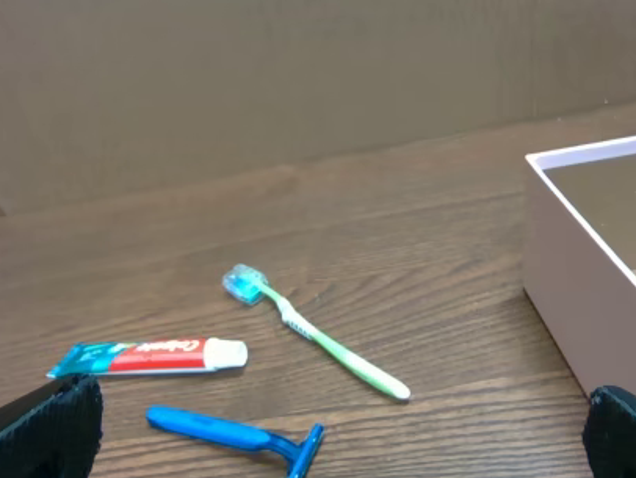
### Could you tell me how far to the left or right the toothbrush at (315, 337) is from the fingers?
left by 0.02 m

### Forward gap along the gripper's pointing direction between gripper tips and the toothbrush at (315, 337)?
roughly 0.21 m

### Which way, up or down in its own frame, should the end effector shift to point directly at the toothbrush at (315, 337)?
down

